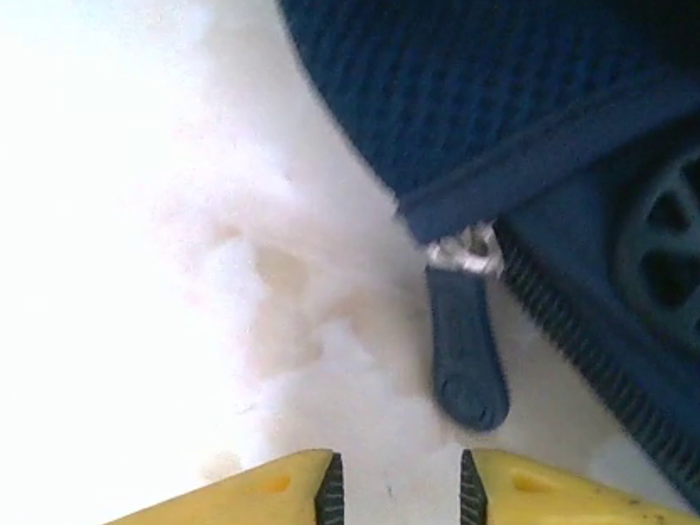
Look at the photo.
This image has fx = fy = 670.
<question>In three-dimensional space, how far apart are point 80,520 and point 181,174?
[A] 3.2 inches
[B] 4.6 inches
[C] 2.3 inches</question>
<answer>[C]</answer>
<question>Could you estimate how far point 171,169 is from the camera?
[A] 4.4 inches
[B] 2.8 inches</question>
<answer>[A]</answer>
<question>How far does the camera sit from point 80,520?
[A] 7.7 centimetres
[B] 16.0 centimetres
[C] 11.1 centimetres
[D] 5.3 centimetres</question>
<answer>[C]</answer>
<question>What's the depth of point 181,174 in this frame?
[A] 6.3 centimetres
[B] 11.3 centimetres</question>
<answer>[B]</answer>
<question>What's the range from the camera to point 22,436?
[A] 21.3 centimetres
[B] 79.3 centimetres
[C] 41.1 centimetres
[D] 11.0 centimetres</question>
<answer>[D]</answer>
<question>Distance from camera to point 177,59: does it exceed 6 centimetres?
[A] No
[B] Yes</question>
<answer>[B]</answer>
